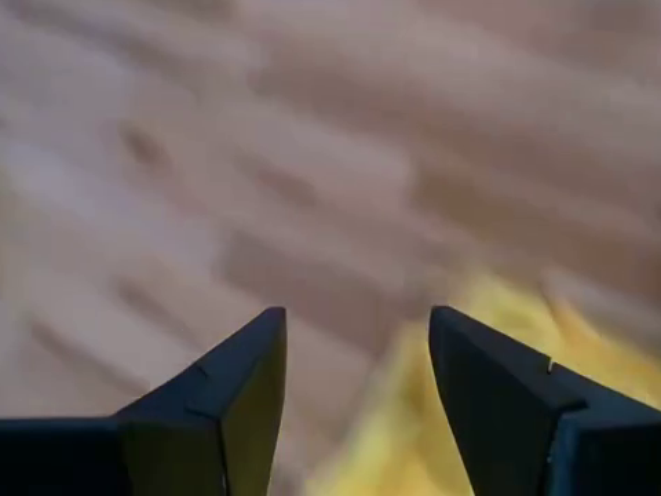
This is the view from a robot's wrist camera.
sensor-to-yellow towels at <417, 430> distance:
27 centimeters
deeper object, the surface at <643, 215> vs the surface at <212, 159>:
the surface at <212, 159>
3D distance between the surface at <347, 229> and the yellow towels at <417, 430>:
13 centimeters
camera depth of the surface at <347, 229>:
30 centimeters
